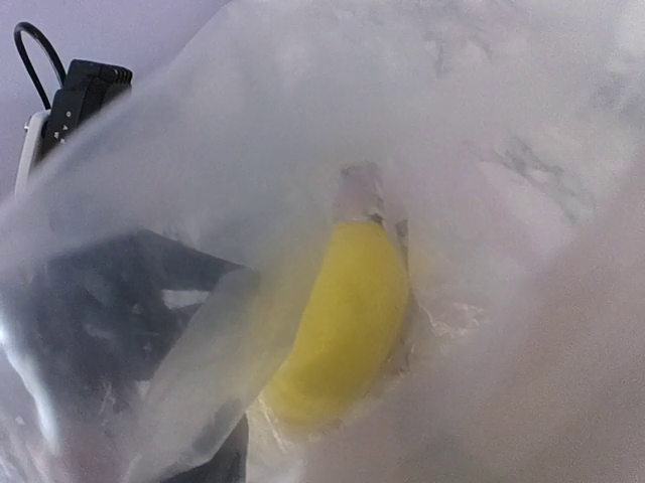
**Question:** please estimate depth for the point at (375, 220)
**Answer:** about 17 cm

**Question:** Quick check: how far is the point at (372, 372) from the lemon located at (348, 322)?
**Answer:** about 3 cm

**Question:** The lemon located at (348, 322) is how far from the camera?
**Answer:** about 14 cm

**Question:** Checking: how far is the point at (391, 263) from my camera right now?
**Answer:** about 15 cm

